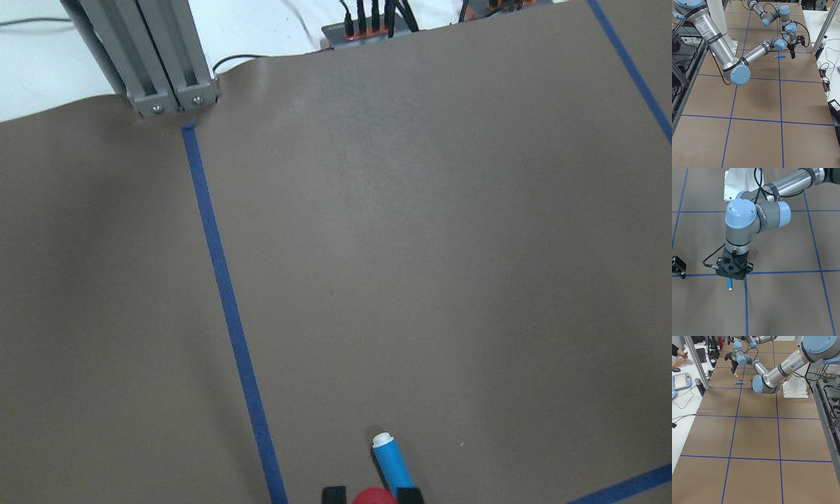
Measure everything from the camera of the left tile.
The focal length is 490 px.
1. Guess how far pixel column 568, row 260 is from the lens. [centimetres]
about 37.9 centimetres
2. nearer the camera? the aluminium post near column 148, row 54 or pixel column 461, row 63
the aluminium post near column 148, row 54
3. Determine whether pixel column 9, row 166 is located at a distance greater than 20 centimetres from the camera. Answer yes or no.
yes
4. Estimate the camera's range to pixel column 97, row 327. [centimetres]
about 34.5 centimetres
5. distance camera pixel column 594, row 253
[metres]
about 0.382 metres
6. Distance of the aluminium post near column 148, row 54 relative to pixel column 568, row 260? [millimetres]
about 347 millimetres
